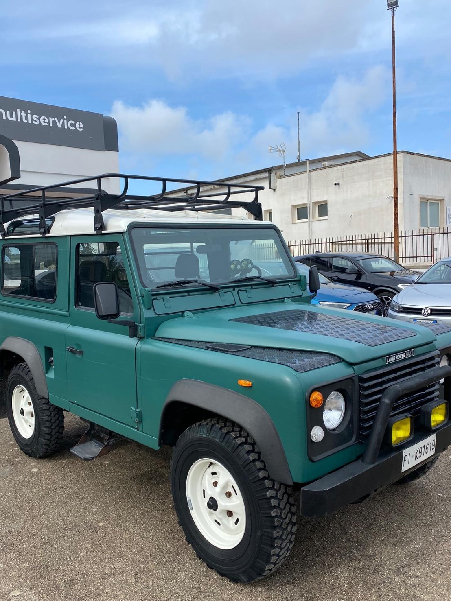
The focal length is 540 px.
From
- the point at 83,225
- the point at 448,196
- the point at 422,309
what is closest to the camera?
the point at 83,225

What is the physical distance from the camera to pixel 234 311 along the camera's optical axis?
3703 millimetres

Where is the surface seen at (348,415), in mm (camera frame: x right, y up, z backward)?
(619, -580, -2727)

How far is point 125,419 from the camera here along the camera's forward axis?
3.54 meters

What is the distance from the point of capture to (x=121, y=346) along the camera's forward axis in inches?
139

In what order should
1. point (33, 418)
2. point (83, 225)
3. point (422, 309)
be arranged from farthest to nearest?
point (422, 309) > point (33, 418) > point (83, 225)

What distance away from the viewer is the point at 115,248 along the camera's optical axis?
3.61 metres

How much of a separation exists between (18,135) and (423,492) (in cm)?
1195

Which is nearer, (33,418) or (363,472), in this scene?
(363,472)

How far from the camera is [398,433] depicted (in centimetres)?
286

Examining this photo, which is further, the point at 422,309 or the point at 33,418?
the point at 422,309

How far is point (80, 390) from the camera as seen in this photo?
395cm

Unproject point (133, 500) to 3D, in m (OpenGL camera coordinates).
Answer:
(-0.67, -1.47, -3.95)

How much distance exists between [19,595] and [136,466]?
1715mm

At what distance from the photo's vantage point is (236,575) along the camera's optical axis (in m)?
2.84

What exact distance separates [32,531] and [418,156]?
72.4 ft

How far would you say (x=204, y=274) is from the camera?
3827 mm

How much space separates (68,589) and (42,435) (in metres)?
1.82

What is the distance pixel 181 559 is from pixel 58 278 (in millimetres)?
2243

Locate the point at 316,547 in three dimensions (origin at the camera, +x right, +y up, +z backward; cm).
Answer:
(54, -148, -324)

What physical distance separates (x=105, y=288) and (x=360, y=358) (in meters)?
1.55

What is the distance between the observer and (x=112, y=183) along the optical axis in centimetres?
1415

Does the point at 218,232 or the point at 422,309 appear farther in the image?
the point at 422,309
